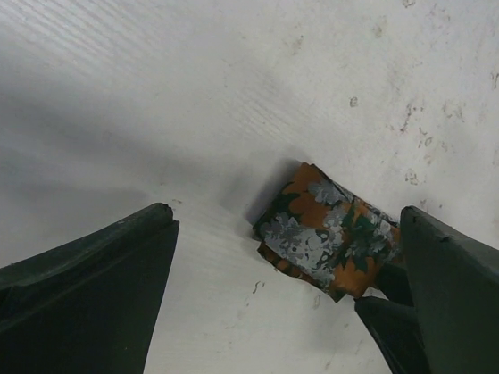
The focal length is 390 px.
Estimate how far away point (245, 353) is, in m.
0.250
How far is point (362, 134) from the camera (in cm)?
26.1
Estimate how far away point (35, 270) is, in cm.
8.1
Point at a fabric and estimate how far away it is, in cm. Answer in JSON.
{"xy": [330, 238], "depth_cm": 20.5}
